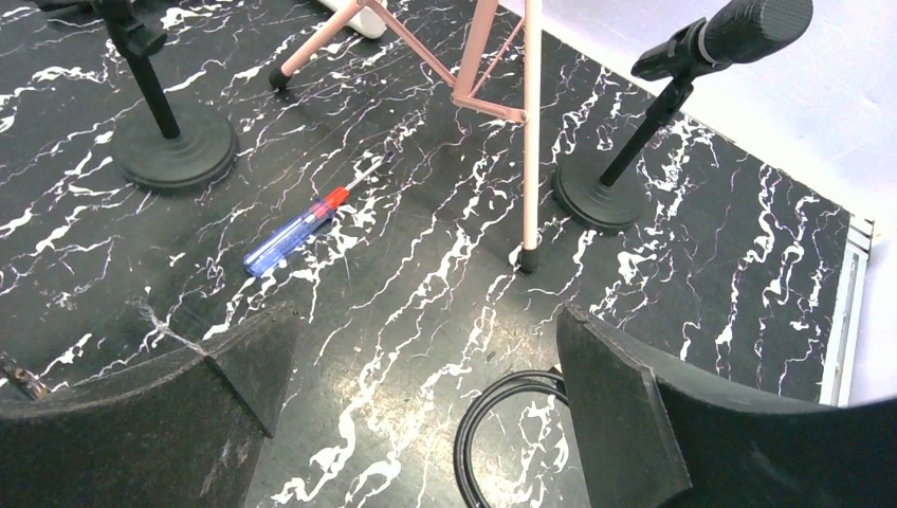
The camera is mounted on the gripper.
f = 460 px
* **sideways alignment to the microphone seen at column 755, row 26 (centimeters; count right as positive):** 20.5
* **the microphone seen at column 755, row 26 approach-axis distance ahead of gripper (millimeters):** 213
